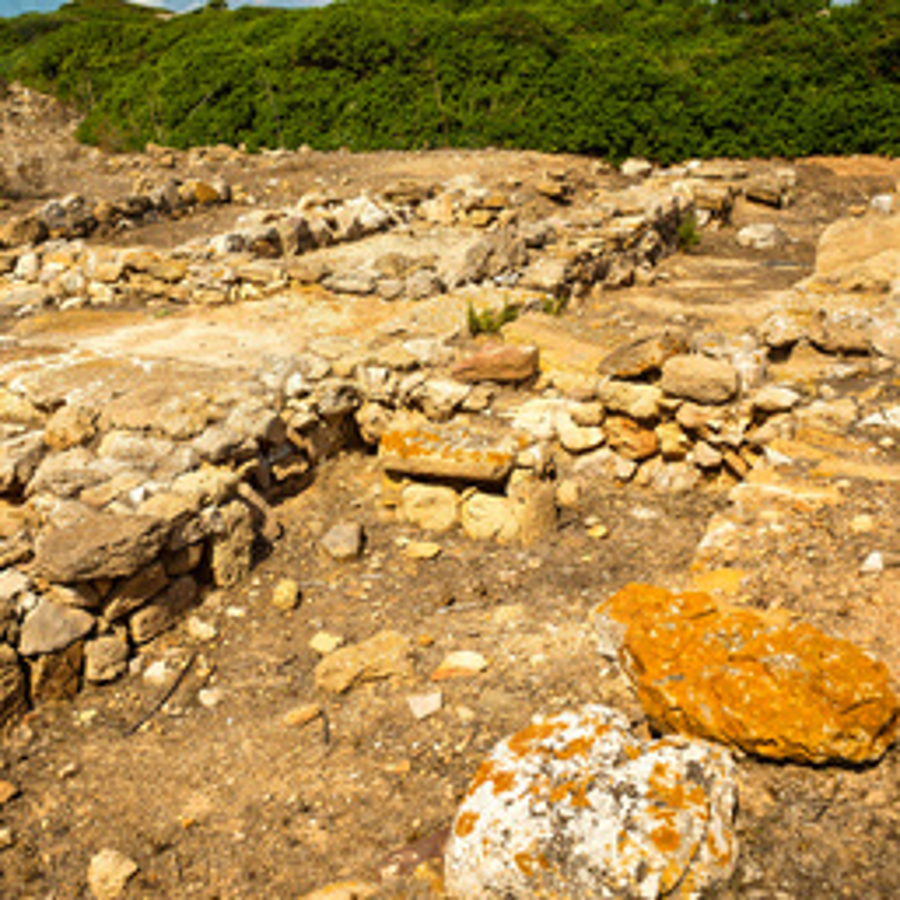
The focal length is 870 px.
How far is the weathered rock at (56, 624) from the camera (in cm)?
418.4
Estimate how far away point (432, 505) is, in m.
5.361
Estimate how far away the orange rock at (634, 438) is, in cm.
564.5
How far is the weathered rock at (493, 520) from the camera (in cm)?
517.6
